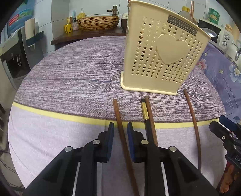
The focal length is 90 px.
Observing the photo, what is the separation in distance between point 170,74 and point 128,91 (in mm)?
87

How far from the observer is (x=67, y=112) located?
13.5cm

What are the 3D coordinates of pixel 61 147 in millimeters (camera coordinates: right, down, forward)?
(-85, 65, 99)

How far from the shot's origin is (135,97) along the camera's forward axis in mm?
170

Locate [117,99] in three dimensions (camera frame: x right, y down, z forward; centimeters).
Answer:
(-0.6, -0.4, 16.3)

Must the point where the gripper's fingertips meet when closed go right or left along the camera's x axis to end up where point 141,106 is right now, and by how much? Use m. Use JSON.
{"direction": "right", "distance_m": 0.036}

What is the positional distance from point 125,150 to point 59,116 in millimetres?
116

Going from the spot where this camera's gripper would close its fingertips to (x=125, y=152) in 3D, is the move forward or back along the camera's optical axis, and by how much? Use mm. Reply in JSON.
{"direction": "back", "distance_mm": 22}

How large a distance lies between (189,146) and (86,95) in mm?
208

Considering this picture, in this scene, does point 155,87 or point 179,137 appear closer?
point 179,137

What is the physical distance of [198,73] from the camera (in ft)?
0.97

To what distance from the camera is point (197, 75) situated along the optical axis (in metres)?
0.28

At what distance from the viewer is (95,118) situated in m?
0.14

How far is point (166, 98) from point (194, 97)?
104 mm

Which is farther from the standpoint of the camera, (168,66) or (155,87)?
(155,87)

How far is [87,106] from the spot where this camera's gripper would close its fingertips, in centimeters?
6.3

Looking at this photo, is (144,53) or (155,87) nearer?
(144,53)

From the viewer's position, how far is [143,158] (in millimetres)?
65

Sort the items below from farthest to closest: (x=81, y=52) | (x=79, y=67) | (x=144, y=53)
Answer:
(x=81, y=52)
(x=79, y=67)
(x=144, y=53)

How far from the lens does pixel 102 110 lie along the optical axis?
0.15 meters

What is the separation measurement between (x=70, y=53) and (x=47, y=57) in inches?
4.56

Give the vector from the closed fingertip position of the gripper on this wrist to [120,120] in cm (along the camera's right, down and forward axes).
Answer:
(0.0, -0.7, 0.5)

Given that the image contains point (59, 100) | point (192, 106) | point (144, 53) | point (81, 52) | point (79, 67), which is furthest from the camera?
point (81, 52)

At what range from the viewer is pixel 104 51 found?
0.930 feet

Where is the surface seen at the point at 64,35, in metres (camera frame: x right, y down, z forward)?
(-0.517, -0.600, 0.562)

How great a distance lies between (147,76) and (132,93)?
1.70 inches

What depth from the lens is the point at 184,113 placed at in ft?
0.52
